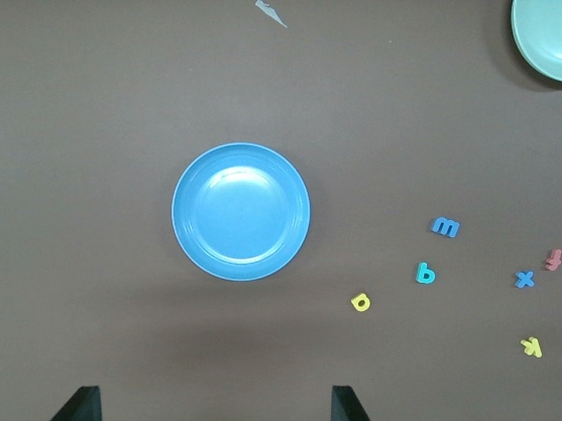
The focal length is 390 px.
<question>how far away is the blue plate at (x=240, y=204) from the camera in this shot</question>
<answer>57.4 cm</answer>
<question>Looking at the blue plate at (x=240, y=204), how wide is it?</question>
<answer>19.5 cm</answer>
